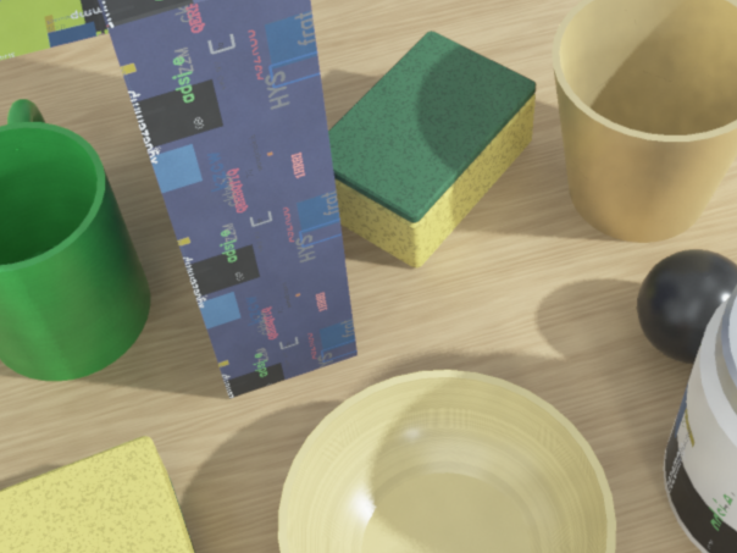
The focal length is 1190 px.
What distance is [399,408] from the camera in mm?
454

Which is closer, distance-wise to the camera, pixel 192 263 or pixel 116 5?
pixel 116 5

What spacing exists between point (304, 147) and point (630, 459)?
18.6cm

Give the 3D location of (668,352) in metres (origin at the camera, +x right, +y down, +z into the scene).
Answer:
(0.117, 0.030, 0.466)

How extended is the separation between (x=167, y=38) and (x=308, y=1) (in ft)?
0.132

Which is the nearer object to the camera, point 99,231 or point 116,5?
point 116,5

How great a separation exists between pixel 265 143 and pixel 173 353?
0.158m

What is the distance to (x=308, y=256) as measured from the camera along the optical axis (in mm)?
428

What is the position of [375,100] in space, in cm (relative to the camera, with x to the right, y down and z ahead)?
(0.3, -7.7, 52.2)

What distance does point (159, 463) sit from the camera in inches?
17.11

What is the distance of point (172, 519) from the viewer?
42.0 centimetres

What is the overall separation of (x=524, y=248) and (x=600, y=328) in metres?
0.051

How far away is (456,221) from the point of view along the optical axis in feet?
1.724

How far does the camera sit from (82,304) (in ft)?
1.516

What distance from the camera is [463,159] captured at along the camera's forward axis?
50.1cm

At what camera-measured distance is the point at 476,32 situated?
0.596m

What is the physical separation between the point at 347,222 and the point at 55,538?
0.188m

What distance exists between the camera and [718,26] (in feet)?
1.614

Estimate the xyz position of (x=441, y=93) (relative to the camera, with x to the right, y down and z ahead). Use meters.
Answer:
(0.032, -0.080, 0.522)

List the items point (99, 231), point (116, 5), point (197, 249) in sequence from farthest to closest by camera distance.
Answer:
point (99, 231)
point (197, 249)
point (116, 5)

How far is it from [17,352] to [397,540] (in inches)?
6.72

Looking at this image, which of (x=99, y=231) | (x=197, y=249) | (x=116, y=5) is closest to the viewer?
(x=116, y=5)

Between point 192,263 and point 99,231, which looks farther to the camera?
point 99,231
